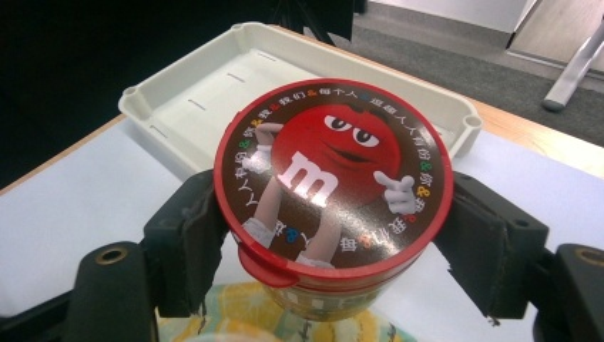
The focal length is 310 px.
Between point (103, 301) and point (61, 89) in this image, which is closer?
point (103, 301)

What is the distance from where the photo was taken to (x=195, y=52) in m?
0.38

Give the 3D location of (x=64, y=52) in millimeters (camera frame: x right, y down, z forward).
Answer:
(-690, -346, 895)

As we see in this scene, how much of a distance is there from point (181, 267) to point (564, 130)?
1437mm

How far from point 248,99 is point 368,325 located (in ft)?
0.90

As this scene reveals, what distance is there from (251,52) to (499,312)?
42.2 cm

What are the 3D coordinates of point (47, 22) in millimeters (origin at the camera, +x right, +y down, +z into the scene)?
(-687, -402, 833)

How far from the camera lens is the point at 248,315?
0.21 m

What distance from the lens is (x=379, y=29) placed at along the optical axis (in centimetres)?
163.1

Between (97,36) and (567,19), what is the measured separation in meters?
1.99

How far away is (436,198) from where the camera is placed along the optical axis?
0.08 meters

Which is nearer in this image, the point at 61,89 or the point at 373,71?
the point at 373,71

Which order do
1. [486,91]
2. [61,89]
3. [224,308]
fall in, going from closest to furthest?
[224,308] < [61,89] < [486,91]

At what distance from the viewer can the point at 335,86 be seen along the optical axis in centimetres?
10.3

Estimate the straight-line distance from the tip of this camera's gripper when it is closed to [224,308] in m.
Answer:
0.15

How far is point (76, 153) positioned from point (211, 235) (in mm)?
356

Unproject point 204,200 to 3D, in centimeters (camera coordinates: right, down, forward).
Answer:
(-2.5, 0.8, 7.9)

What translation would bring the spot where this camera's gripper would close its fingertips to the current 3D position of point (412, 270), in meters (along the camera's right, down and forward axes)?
(0.074, 0.067, 0.117)

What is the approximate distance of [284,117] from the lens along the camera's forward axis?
95 mm

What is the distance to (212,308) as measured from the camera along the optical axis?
212 millimetres

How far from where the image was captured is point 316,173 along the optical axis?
0.09m

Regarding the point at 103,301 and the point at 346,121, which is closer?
the point at 103,301

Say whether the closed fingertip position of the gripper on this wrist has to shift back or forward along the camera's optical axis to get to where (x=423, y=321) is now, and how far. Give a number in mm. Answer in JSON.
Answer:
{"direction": "forward", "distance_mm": 97}

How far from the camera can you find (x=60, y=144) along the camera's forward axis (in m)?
1.05

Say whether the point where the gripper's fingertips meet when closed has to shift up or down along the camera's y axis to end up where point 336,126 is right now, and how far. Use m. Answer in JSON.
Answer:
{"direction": "up", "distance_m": 0.020}

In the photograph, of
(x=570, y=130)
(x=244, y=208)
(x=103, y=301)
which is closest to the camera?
(x=103, y=301)

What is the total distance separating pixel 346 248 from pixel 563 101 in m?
1.46
